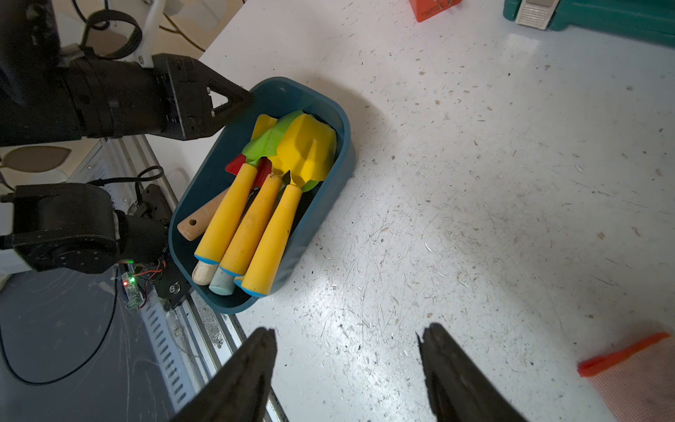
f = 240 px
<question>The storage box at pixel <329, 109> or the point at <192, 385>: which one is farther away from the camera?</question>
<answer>the point at <192, 385></answer>
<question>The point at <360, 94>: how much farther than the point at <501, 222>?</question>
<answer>approximately 7.8 cm</answer>
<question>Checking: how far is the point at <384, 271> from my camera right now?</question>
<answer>approximately 25.9 cm</answer>
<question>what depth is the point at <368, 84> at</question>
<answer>approximately 31.1 cm</answer>
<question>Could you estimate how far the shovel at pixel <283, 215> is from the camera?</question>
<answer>approximately 24.2 cm</answer>
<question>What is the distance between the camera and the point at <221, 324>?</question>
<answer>approximately 31.3 cm</answer>
